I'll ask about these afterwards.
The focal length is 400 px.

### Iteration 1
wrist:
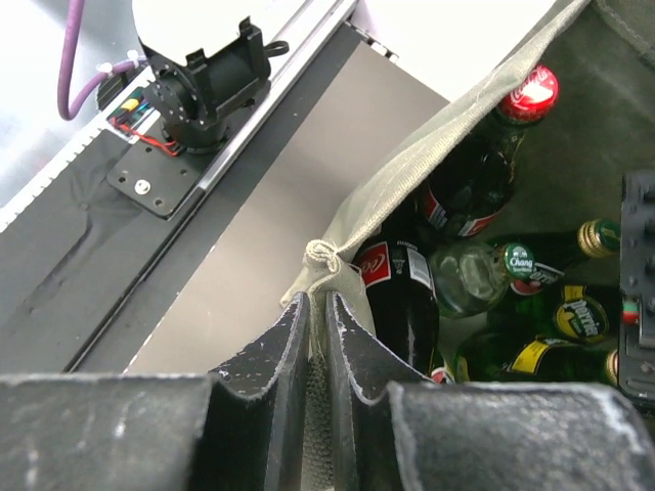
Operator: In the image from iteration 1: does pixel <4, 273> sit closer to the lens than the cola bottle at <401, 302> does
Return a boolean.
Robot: False

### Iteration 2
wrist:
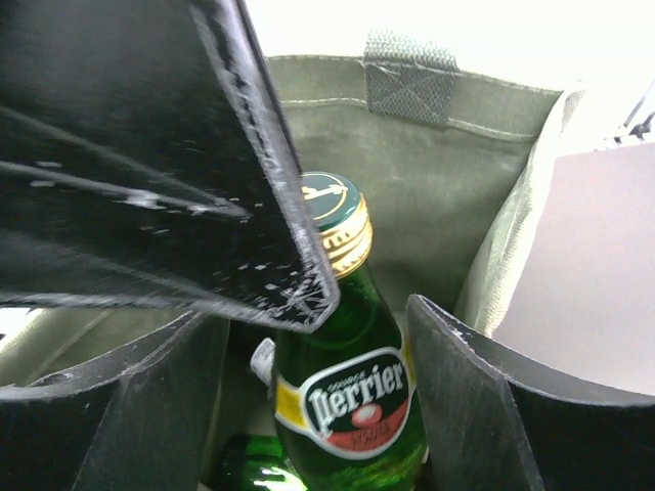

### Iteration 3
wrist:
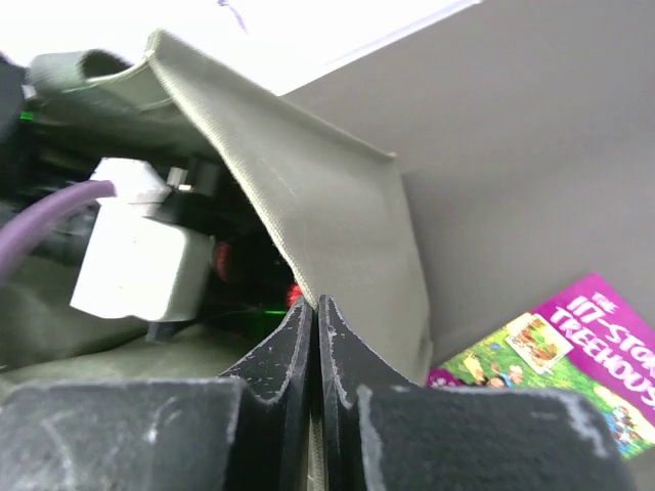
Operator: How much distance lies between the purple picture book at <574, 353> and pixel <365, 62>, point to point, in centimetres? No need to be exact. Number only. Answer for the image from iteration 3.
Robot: 44
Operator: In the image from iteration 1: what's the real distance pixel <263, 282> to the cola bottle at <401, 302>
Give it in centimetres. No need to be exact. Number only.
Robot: 17
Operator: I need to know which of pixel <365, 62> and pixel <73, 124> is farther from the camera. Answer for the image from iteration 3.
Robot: pixel <365, 62>
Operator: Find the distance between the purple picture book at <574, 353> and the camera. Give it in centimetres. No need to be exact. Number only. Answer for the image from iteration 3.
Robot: 35
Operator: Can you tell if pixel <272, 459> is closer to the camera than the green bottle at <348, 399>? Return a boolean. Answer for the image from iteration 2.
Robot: False
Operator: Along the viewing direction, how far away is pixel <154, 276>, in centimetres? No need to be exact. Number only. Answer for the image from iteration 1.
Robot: 38
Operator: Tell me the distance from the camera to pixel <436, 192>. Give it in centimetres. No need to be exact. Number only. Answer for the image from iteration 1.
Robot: 29
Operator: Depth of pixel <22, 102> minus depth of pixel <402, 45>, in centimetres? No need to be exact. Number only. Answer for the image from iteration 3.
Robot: -38
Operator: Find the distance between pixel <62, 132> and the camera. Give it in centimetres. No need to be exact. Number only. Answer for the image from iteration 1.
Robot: 39
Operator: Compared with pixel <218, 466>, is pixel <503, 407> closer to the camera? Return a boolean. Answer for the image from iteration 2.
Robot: True
